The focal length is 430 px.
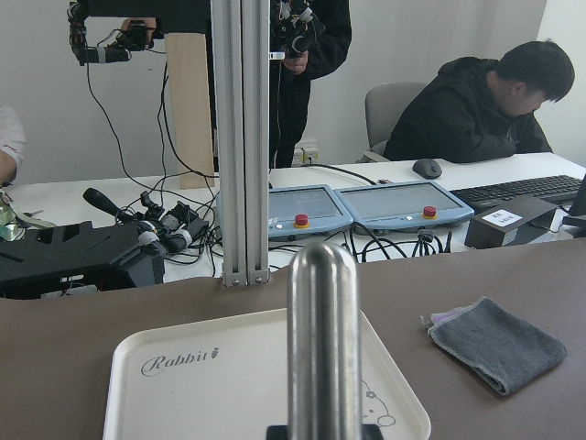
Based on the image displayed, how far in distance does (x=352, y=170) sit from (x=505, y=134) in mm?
638

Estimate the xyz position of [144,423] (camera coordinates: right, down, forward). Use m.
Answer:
(-0.146, 0.197, 0.417)

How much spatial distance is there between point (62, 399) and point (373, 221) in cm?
71.1

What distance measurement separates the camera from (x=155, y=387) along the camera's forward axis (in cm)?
45.6

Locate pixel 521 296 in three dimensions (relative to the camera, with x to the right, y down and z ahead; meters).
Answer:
(0.331, 0.108, 0.619)

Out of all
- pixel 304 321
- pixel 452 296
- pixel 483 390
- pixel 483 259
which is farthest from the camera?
pixel 483 259

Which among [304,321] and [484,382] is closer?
[304,321]

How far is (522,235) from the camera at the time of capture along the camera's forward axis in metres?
0.931

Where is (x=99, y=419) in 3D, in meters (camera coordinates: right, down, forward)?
(-0.193, 0.195, 0.421)

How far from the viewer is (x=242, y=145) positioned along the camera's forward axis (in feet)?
1.712

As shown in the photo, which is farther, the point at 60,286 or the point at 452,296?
the point at 60,286

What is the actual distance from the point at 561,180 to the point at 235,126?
3.750ft

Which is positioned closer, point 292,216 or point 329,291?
point 329,291

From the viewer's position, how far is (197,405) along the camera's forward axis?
0.437 m

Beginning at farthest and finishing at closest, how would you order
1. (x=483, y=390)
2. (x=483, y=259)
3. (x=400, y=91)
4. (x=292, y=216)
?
1. (x=400, y=91)
2. (x=292, y=216)
3. (x=483, y=259)
4. (x=483, y=390)

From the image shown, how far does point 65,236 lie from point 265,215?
364 mm

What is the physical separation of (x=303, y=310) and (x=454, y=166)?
1424 mm

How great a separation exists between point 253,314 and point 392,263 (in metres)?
0.257

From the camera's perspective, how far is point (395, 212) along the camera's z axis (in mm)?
1028

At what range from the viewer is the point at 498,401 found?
0.453 meters

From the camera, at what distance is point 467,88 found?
1.515 metres

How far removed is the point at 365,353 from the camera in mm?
507

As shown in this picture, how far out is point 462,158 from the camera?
143.1 centimetres
